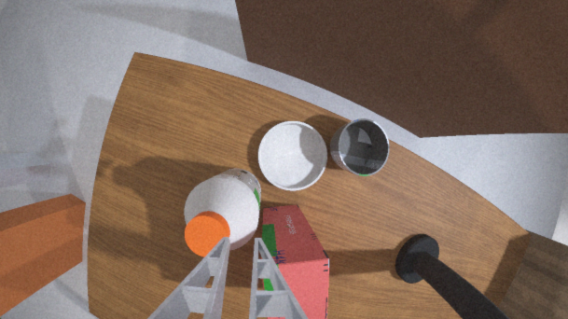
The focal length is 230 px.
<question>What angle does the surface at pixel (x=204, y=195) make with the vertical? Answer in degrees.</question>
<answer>32</answer>
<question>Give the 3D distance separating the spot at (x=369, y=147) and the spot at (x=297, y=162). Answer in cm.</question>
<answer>10.9</answer>
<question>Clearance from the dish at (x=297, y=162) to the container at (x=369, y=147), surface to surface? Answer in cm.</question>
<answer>0.7</answer>
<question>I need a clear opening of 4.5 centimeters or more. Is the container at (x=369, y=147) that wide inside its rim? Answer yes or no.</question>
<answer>yes</answer>
